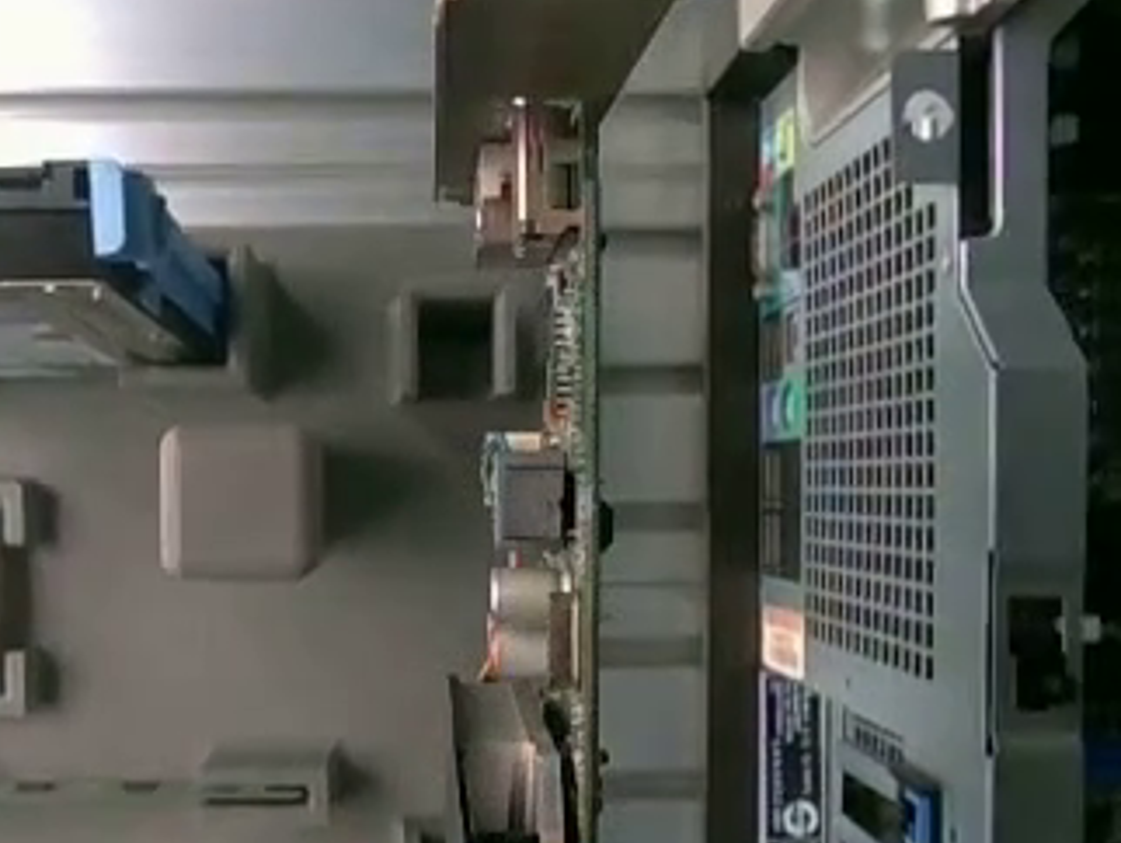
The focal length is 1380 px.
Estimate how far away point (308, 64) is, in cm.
39.7
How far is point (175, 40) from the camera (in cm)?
39.5
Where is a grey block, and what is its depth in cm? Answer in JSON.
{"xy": [238, 485], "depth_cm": 25.4}
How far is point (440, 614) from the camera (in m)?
0.397
